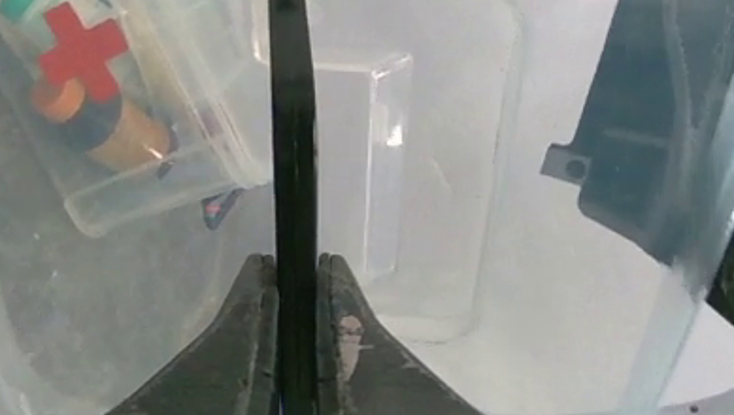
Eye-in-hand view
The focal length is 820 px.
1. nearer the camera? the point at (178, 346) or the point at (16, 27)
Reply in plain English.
Comparing the point at (178, 346) with the point at (16, 27), the nearer to the camera is the point at (16, 27).
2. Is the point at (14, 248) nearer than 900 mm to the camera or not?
yes
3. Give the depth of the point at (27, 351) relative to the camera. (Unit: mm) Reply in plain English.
From where the picture was taken, the point at (27, 351) is about 422 mm away.
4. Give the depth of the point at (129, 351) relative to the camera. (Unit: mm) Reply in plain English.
From the look of it, the point at (129, 351) is 502 mm from the camera.
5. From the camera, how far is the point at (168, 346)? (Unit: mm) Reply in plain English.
The camera's distance to the point at (168, 346) comes out to 542 mm.
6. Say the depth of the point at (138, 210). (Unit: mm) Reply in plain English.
The camera is separated from the point at (138, 210) by 496 mm.
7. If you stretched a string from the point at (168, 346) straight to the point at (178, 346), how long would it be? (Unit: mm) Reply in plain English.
The Euclidean distance from the point at (168, 346) to the point at (178, 346) measures 14 mm.
